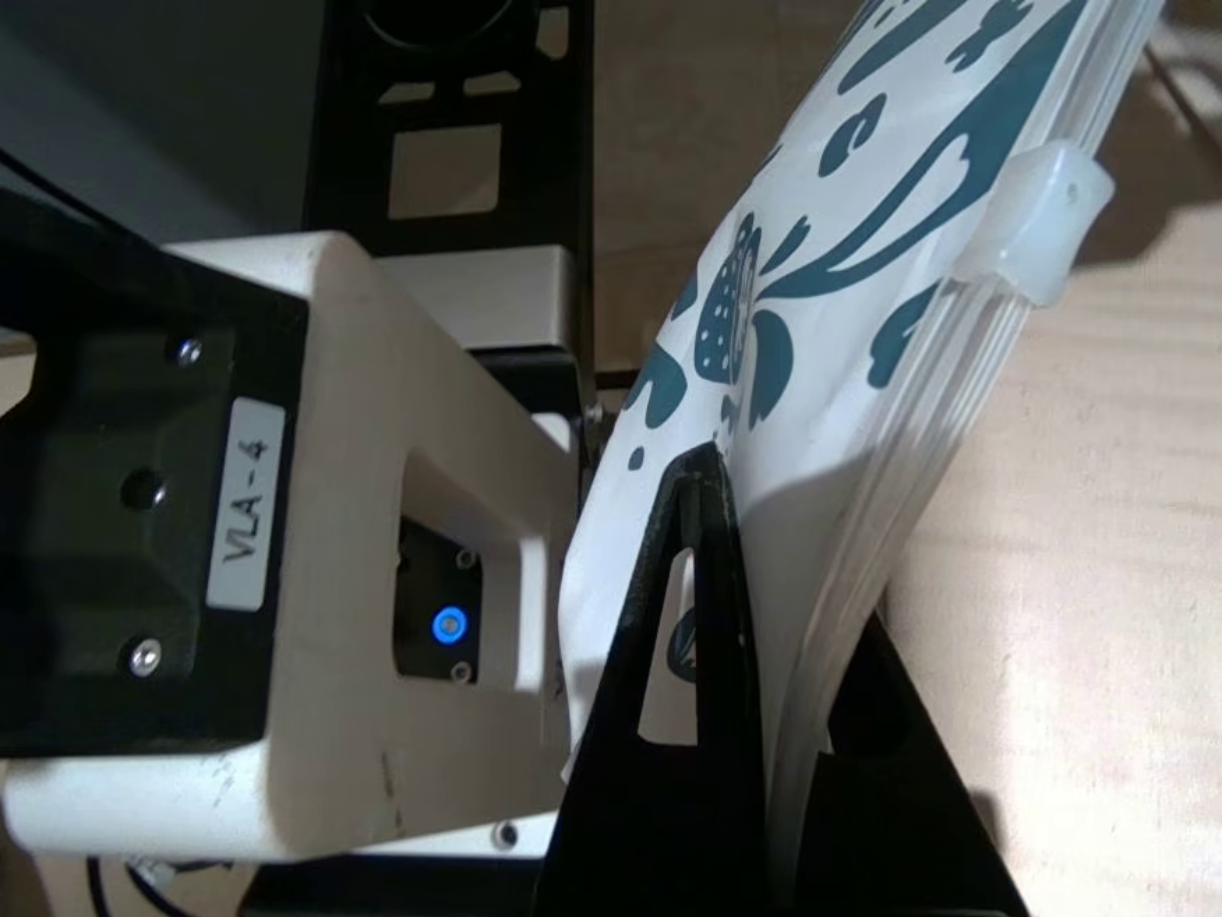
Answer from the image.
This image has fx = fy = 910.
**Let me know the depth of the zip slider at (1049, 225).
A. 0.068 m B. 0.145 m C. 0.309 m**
A

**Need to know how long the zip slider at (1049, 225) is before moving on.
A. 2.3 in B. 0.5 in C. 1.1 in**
B

